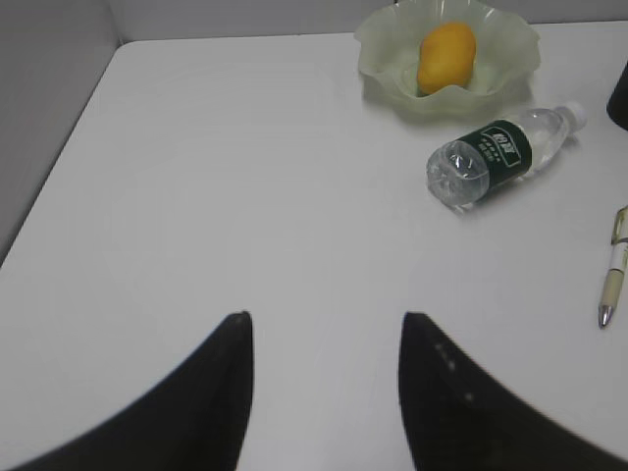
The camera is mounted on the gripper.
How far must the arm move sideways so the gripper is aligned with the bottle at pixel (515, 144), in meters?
right: 0.174 m
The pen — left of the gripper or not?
no
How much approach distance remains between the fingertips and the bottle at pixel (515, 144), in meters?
0.327 m
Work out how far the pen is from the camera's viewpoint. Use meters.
0.377 m
